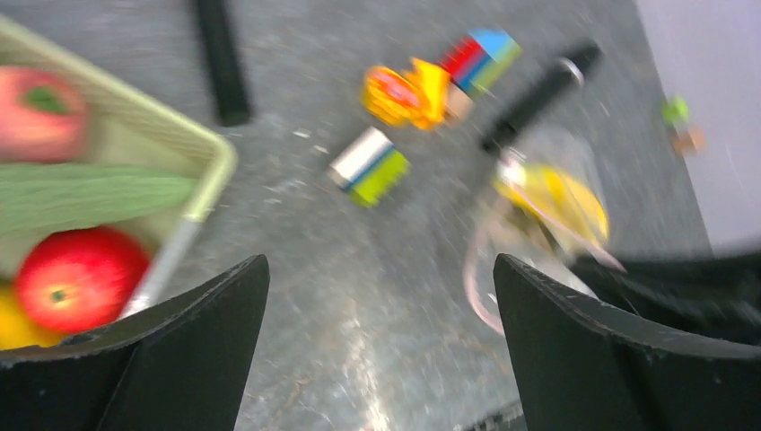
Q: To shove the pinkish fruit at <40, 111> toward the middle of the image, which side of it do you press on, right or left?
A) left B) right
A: A
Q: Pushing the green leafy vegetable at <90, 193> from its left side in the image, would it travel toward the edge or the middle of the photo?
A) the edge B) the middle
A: B
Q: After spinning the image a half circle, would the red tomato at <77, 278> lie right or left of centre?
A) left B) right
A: B
